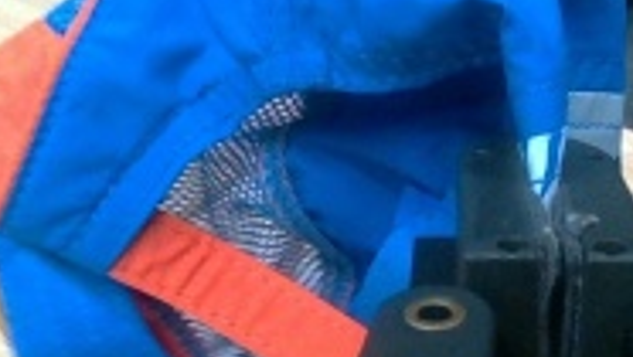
> depth from camera for point (539,161)
I need it in centimetres. Answer in JSON.
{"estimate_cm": 9.4}
> The cap at (328,49) is how far from the camera (centimetres)? Answer in JSON.
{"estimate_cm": 10.1}
> Taking depth into account, what's the distance between the cap at (328,49) and point (539,161) (centimetres)? Answer in JSON.
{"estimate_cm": 3.2}
> which of point (501,32) and point (192,266) does the camera see from farther away
Answer in JSON.
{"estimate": "point (192,266)"}
> Order point (79,130) and point (318,243) by distance to the camera: which is closest? Answer in JSON.
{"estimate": "point (79,130)"}
> Quick check: how far is point (348,147) from point (501,32) (centimetres)? Answer in JSON.
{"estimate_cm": 4.8}
